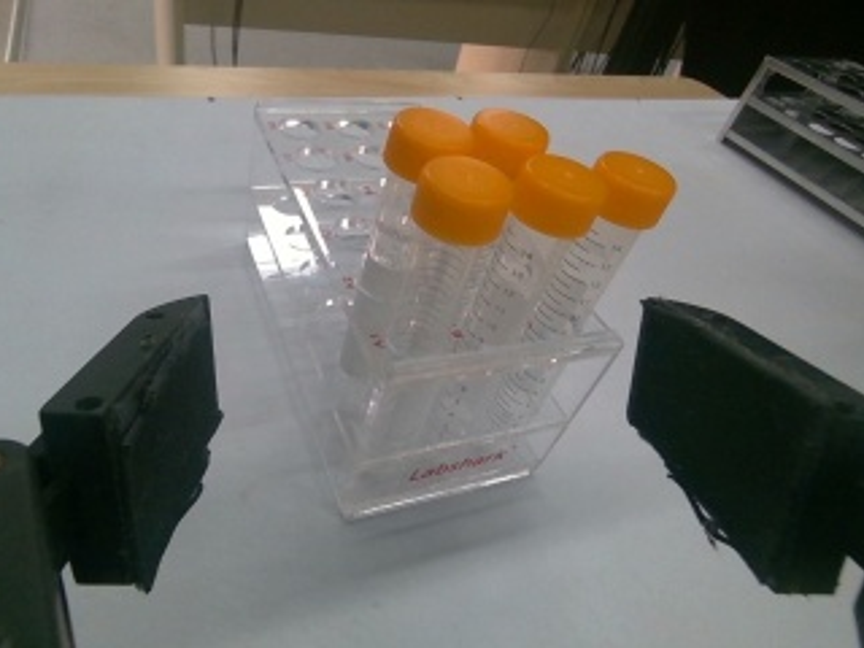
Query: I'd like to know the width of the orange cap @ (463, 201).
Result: about 2.0 cm
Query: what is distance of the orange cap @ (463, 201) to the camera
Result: about 12.2 cm
